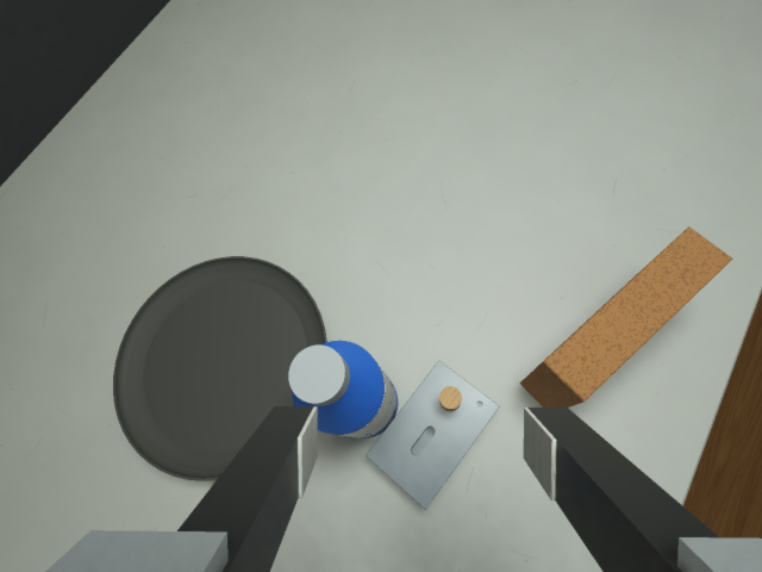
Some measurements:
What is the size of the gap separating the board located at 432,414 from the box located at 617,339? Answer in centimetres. roughly 2.6cm
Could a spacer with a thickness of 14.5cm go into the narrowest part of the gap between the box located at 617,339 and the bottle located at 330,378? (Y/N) N
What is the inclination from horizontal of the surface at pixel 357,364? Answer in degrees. roughly 63 degrees
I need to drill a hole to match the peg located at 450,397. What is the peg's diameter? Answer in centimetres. roughly 1.6cm
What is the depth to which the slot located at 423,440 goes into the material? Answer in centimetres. roughly 1.3cm
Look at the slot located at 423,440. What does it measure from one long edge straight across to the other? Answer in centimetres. roughly 0.8cm
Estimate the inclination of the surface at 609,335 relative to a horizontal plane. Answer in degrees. roughly 0 degrees
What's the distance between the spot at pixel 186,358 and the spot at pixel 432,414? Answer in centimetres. roughly 22.5cm
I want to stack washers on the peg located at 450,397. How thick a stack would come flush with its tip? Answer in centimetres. roughly 2.4cm
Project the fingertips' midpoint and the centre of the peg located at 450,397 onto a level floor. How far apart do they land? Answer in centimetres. roughly 3.4cm
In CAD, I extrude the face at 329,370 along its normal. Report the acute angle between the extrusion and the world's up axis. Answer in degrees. roughly 0 degrees
